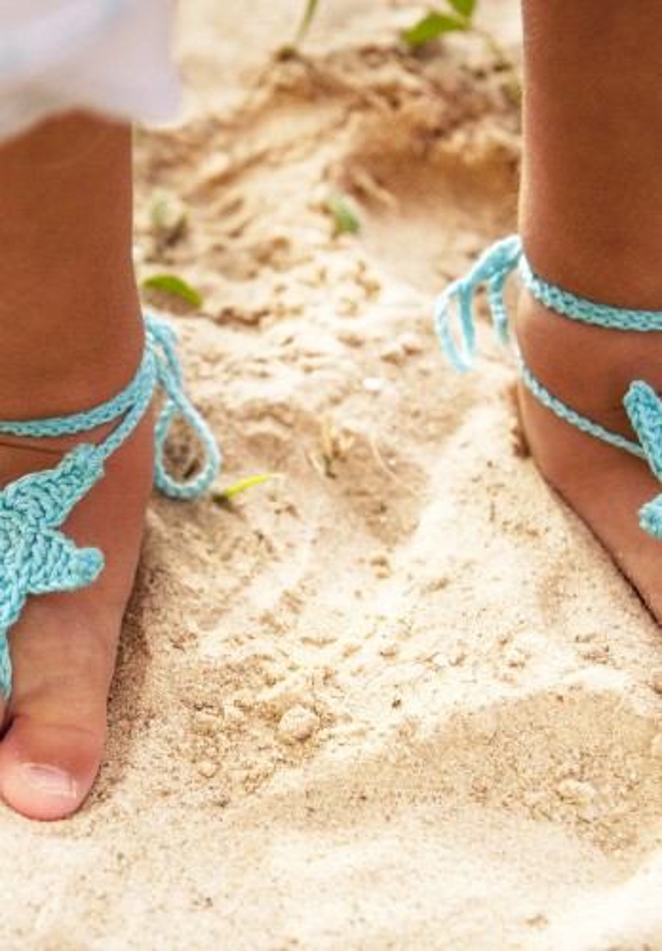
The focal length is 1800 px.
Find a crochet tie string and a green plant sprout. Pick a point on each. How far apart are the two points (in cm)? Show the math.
Crochet tie string: at (168, 415), depth ≈ 50.6 cm
Green plant sprout: at (244, 485), depth ≈ 49.7 cm
Difference across the image ≈ 2.9 cm
Depth difference = 50.6 − 49.7 = 0.9 cm
Total distance = √(difference across the image² + depth difference²) = √(2.9² + 0.9²) = 3.0 cm
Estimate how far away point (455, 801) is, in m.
0.421
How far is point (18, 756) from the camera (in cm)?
41.9
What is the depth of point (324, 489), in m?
0.507
